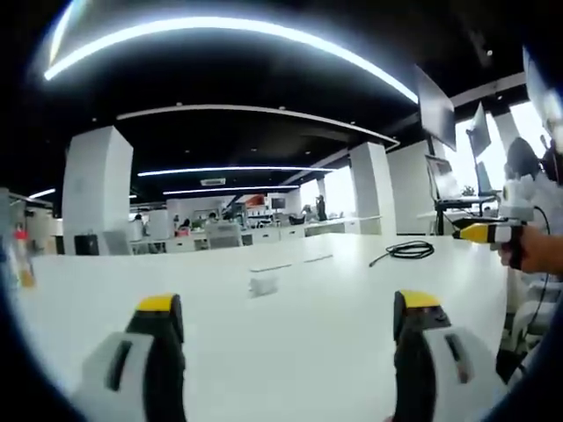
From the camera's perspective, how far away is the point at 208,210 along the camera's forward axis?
18.352 feet

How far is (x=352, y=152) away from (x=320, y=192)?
1.873 metres

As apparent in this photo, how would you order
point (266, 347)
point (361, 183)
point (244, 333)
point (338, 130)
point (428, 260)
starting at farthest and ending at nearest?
point (361, 183)
point (338, 130)
point (428, 260)
point (244, 333)
point (266, 347)

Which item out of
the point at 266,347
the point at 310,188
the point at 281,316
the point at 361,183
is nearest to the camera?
the point at 266,347

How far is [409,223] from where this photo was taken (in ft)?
14.469

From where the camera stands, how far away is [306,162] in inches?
222.23

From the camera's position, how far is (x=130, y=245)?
1846 mm

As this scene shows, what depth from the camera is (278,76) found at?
2.106 m

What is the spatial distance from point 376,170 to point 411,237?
4098 mm

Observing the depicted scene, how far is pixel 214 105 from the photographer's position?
2.388 meters

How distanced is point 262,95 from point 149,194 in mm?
5073

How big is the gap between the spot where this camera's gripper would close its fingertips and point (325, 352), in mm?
126

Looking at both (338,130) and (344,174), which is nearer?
(338,130)

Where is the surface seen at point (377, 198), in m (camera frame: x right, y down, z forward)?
(2.288, -0.292, 4.166)

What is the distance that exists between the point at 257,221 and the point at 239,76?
14.945ft

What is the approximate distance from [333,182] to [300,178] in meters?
1.169

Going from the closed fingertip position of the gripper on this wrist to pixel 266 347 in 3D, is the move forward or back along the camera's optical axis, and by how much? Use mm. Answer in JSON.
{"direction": "forward", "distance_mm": 56}

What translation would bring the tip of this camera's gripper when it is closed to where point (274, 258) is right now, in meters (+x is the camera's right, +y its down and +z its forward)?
(-0.041, 0.140, 0.581)

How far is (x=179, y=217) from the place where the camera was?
206.27 inches

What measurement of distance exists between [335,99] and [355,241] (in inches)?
112.42

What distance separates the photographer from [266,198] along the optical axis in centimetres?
607.3

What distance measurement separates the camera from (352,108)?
9.864 feet

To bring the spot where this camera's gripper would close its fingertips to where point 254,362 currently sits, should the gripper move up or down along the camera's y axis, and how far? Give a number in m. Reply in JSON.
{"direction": "down", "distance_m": 0.118}

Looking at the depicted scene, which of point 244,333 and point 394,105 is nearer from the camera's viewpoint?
point 244,333

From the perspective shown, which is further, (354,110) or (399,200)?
(399,200)

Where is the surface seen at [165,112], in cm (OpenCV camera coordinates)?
(-196.1, -161.2, 226.1)

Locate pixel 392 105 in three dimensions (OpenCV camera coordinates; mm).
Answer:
(2158, -2087, 2815)
